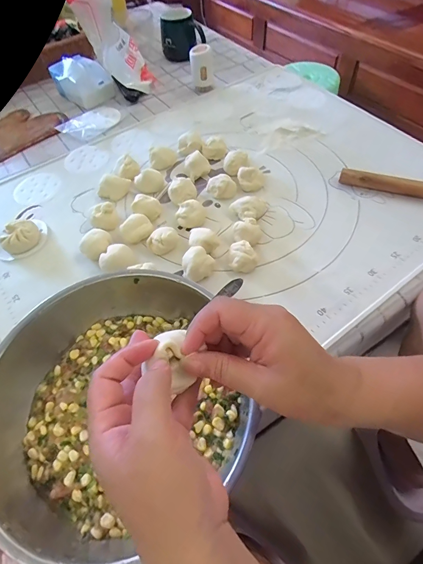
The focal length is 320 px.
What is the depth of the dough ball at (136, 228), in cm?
50.4
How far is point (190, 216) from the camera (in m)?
0.50
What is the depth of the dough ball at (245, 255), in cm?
46.5
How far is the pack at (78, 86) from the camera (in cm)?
75.3
